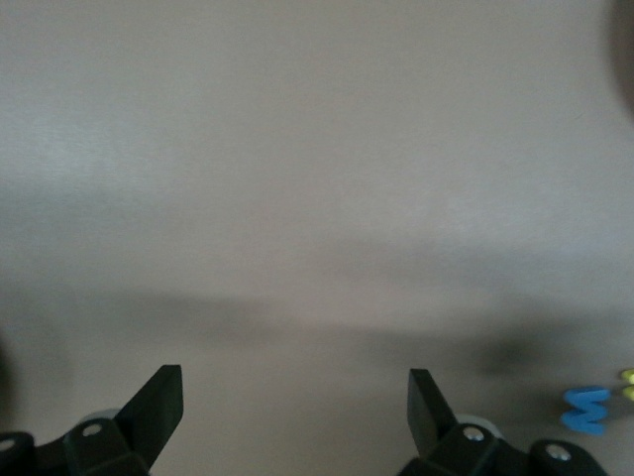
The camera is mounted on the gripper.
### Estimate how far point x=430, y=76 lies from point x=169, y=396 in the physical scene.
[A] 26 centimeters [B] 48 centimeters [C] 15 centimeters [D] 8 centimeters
A

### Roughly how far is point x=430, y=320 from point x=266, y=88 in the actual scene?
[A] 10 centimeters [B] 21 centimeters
B

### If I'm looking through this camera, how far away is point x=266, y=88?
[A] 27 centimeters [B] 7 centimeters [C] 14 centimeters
A

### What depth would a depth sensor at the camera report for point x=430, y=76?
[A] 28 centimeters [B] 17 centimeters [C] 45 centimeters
A

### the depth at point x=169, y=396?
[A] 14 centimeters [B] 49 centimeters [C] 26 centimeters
A

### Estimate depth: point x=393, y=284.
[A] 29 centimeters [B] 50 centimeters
A

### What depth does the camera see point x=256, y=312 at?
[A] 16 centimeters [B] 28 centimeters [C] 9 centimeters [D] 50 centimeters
B

